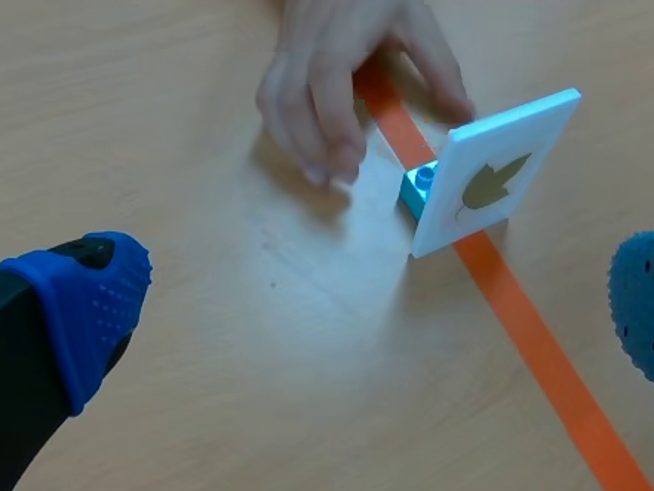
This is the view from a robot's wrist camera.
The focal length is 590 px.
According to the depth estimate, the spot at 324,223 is 0.295 meters from the camera.
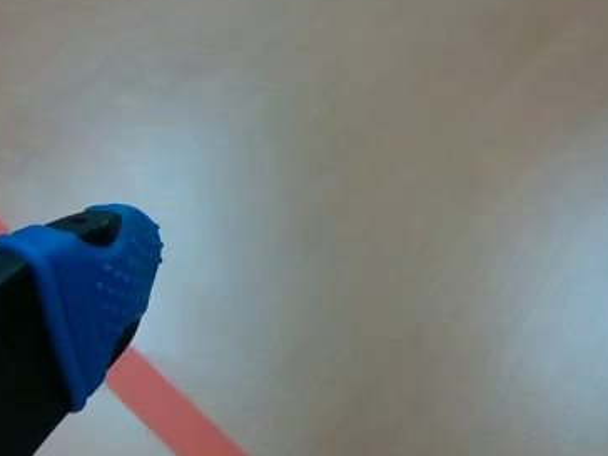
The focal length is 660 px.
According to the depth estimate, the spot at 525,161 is 0.411 meters from the camera.
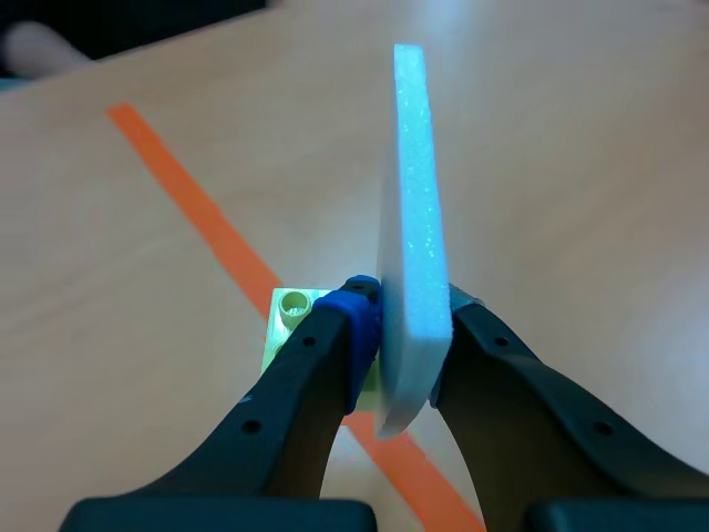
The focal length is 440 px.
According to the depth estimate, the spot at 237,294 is 0.244 meters from the camera.
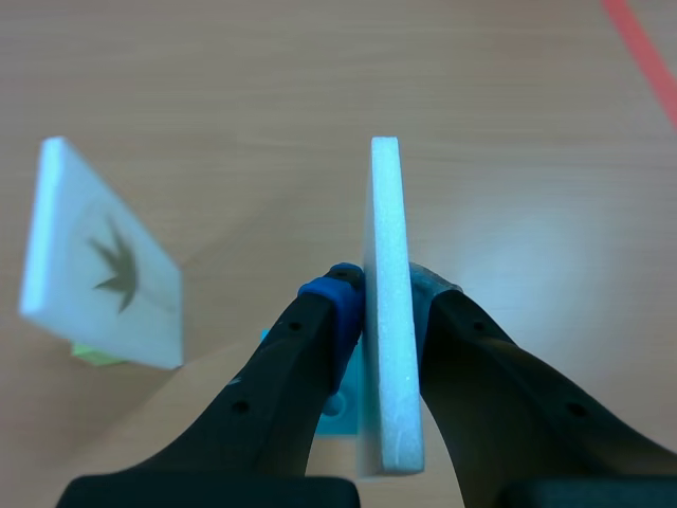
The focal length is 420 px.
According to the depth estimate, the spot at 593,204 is 0.228 meters from the camera.
